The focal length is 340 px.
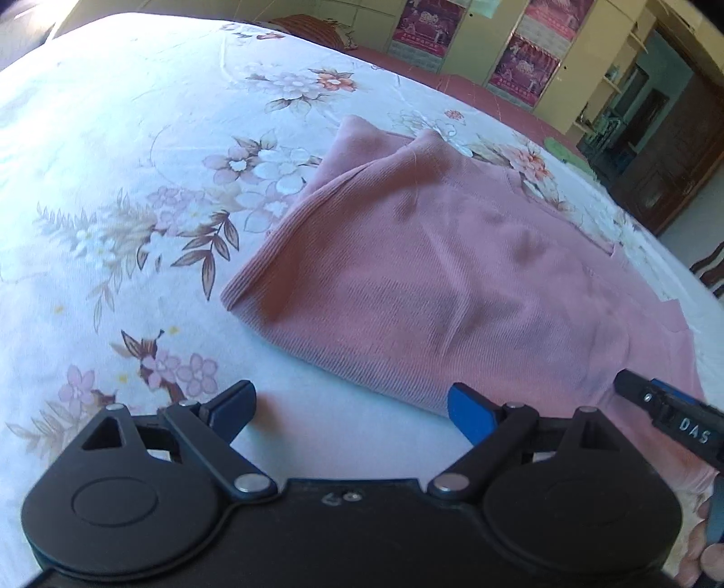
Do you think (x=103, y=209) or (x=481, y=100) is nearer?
(x=103, y=209)

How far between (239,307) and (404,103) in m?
0.367

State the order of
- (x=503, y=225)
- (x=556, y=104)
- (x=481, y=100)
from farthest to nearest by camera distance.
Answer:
(x=556, y=104) → (x=481, y=100) → (x=503, y=225)

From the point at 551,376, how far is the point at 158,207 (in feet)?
0.943

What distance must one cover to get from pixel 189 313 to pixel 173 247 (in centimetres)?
4.8

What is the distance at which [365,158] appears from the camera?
260 millimetres

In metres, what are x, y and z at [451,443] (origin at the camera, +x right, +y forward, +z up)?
(0.051, 0.160, -0.071)

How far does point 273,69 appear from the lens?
0.347m

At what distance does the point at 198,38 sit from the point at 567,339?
0.607 meters

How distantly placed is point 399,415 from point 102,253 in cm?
19.4

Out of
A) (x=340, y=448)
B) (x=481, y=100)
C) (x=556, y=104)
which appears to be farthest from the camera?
(x=556, y=104)

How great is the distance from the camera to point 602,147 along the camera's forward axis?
3229 millimetres

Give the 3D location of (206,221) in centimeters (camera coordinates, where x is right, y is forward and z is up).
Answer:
(-9.4, 19.6, 5.5)

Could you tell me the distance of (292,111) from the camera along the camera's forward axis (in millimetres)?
296

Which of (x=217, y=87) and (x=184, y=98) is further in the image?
(x=217, y=87)

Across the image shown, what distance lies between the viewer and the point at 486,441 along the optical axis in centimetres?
7.5

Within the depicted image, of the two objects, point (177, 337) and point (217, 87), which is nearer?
point (177, 337)

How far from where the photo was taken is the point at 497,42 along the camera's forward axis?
163.0 centimetres

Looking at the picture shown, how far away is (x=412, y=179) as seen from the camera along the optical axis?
0.841ft

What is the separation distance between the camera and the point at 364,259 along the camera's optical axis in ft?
0.683

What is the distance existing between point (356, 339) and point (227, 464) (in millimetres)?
118

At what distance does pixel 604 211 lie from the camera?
410mm

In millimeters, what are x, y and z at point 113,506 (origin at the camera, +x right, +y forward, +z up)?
(-45, 43, -38)
